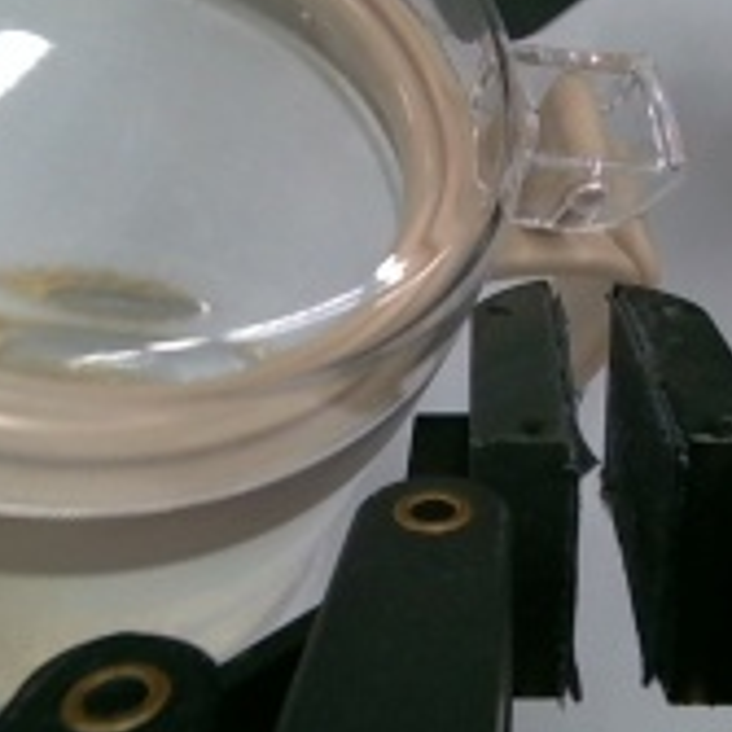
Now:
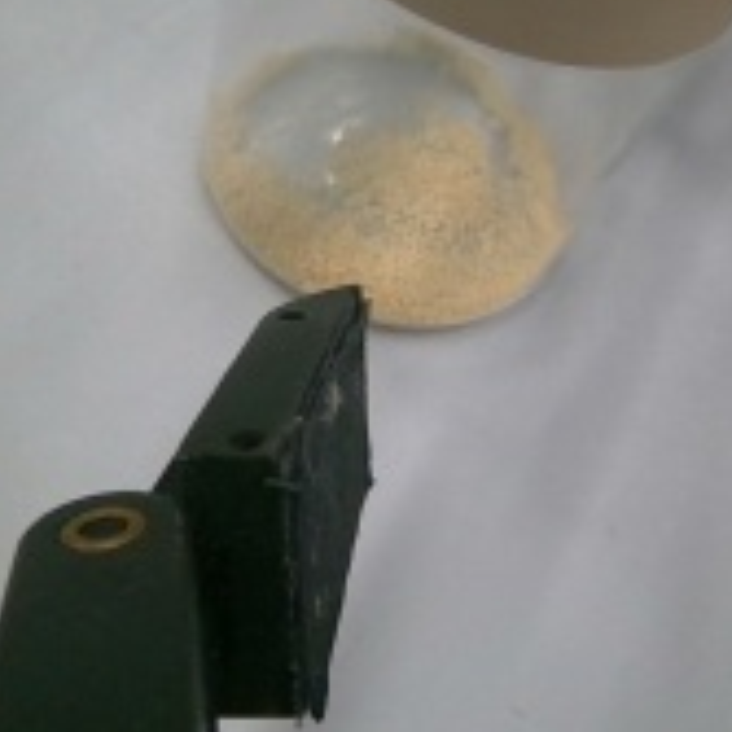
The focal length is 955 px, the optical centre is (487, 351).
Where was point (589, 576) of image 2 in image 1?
hidden
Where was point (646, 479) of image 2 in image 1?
hidden
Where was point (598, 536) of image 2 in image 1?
hidden
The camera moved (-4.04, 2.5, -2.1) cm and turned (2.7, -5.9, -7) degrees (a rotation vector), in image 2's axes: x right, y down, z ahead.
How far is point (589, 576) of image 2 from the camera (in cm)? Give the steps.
Same point in image 1: hidden, so can't triangulate
Depth by eye ~ 18.0 cm
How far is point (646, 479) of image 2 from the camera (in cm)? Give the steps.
Same point in image 1: hidden, so can't triangulate
Depth by eye ~ 19.5 cm
